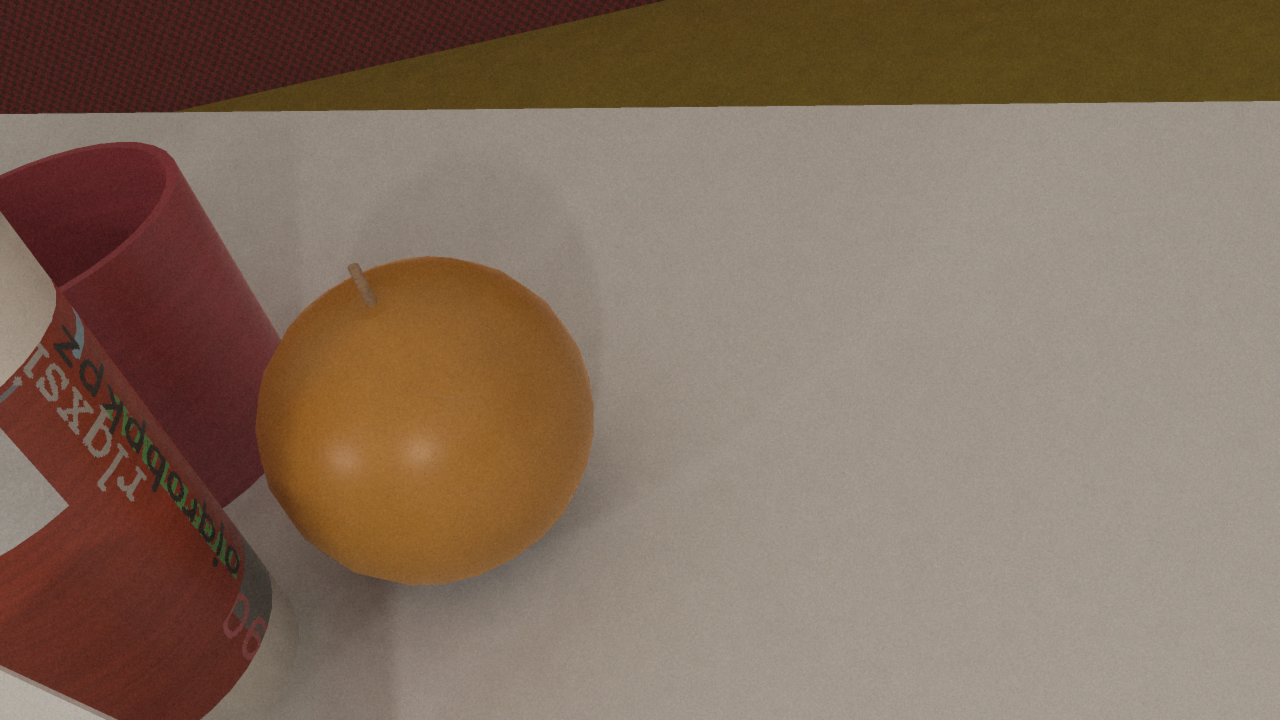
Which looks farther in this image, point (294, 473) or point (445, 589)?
point (445, 589)

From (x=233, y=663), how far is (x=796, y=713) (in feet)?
0.404

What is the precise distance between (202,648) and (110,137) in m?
0.378

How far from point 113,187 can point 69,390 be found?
14.7cm

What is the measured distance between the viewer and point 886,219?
33.4cm

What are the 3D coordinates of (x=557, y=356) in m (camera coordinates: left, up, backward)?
(0.018, 0.001, -0.240)

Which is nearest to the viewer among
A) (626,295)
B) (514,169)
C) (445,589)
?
(445,589)

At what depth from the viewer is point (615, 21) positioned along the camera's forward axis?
276.0 cm

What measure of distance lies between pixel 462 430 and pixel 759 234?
0.154m

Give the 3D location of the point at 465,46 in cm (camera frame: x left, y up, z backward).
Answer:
(46.6, 83.7, -285.8)

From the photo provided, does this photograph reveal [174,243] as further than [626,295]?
No

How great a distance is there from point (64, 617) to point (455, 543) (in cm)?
7.5

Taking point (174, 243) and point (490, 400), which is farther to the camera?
point (174, 243)

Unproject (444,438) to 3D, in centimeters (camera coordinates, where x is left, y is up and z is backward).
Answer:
(4.0, -1.6, -21.9)

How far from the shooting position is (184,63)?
2886 millimetres

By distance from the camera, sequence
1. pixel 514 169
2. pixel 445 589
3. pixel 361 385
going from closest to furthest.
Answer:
pixel 361 385, pixel 445 589, pixel 514 169

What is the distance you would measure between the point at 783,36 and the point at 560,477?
94.65 inches

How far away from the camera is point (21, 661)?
20.4 cm

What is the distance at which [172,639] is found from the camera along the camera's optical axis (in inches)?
8.72

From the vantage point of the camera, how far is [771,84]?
2333 mm

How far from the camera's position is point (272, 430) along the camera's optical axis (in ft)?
0.756

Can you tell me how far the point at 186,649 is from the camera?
22.5 centimetres

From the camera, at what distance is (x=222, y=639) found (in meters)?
0.233
